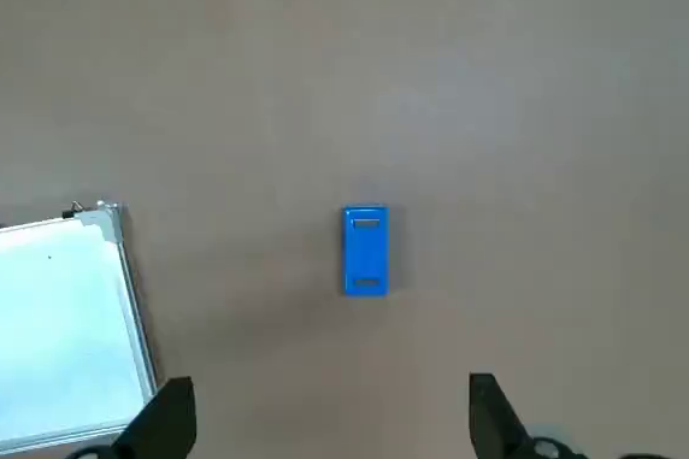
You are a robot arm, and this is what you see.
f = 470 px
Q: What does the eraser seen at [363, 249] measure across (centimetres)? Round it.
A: 6
